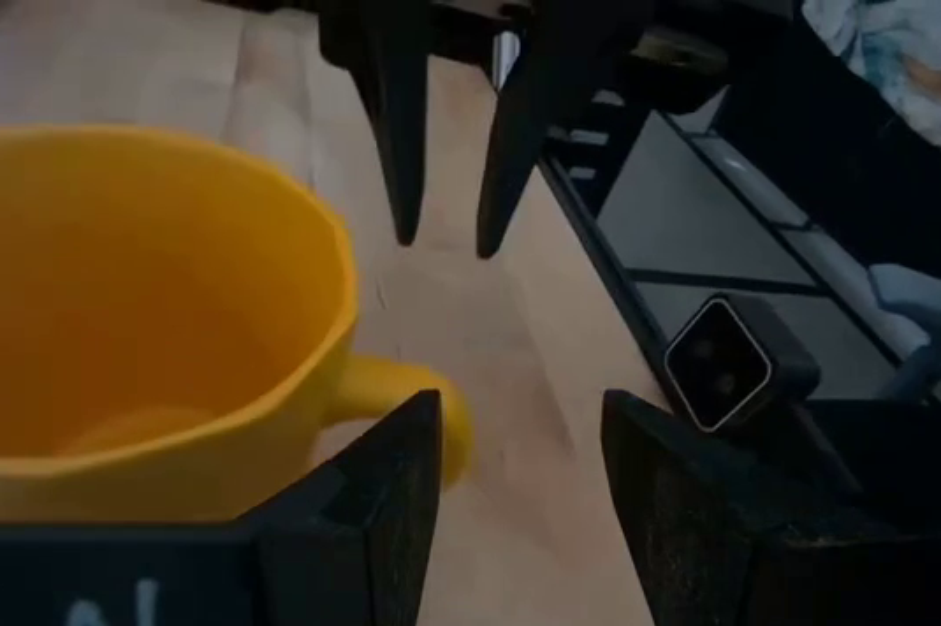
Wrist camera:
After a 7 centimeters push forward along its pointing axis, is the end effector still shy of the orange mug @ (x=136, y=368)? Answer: No
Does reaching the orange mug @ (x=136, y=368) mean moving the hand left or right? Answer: left
